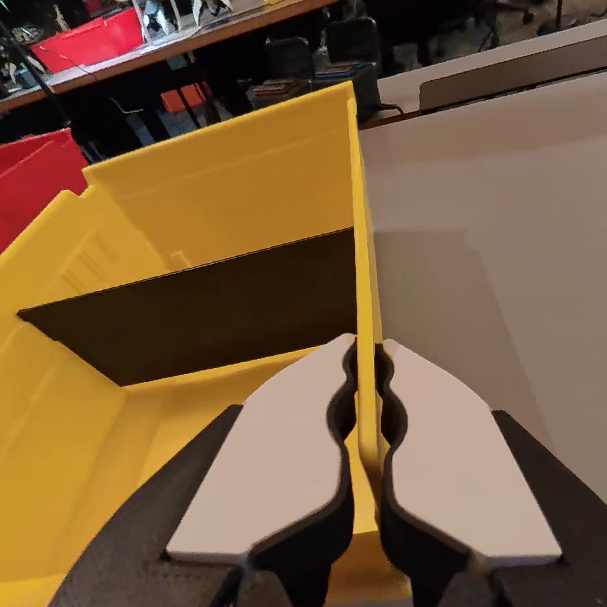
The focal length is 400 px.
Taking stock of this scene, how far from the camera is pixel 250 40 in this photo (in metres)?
1.797

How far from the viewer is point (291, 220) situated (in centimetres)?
34.6

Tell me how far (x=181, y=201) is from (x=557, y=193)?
0.954 ft

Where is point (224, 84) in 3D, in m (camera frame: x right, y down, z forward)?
(-0.359, -1.065, 2.327)

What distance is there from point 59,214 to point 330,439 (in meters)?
0.287

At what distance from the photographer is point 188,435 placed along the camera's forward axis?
0.810 feet

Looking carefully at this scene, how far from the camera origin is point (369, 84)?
0.527 meters

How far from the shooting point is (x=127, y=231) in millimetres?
353

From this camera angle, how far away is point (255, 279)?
0.735ft

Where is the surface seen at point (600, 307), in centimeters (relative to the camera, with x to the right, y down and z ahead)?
(17.2, 0.1, 21.2)

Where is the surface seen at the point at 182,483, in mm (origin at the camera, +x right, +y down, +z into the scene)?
(-22, 34, 76)

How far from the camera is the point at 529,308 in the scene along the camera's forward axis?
0.230m

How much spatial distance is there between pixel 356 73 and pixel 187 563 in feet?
1.819

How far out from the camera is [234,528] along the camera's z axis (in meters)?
0.065

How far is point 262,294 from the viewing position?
0.229 m
